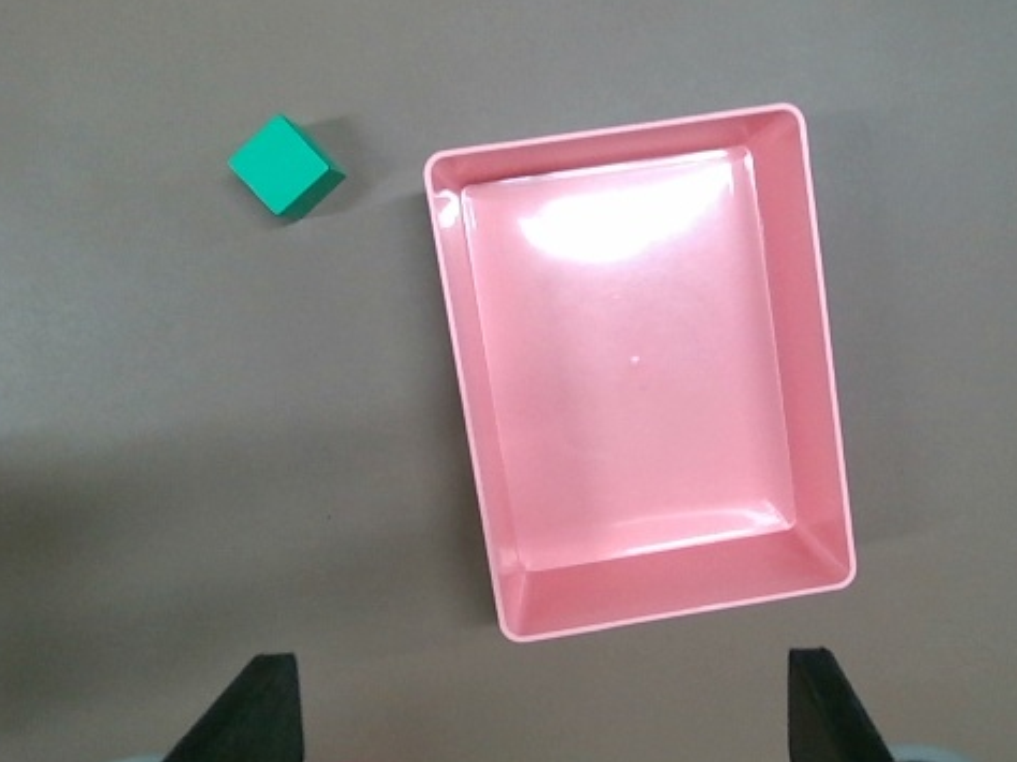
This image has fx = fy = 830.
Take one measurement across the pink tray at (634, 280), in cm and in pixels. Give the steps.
Real size: about 32.4 cm
Edge pixels: (612, 130), (680, 612)
Size in the image = sqrt((680 - 612)^2 + (612 - 130)^2) = 487 px
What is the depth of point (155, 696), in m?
0.641
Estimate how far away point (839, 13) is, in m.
0.607
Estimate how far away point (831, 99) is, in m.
0.614
